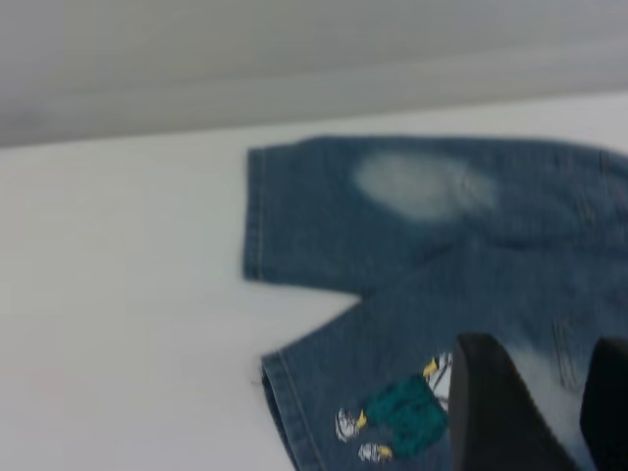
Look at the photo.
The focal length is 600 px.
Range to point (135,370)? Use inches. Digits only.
19.8

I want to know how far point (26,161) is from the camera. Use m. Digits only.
0.636

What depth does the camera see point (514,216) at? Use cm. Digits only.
64.0

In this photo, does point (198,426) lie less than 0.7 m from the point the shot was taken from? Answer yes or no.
yes

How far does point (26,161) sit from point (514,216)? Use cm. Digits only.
51.6

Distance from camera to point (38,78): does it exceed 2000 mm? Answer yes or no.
no

